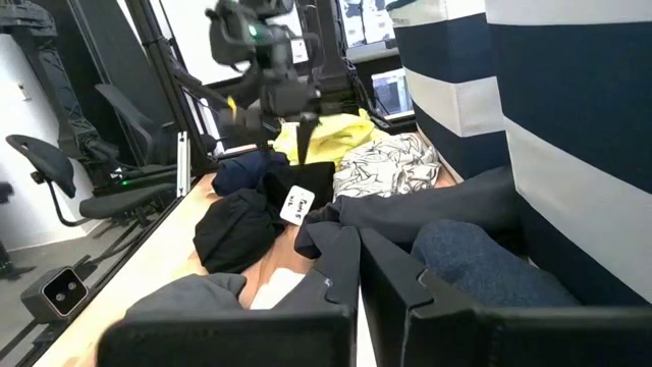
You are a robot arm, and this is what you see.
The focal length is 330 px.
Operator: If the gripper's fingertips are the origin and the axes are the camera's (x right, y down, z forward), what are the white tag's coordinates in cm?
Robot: (-5.6, 0.2, 37.1)
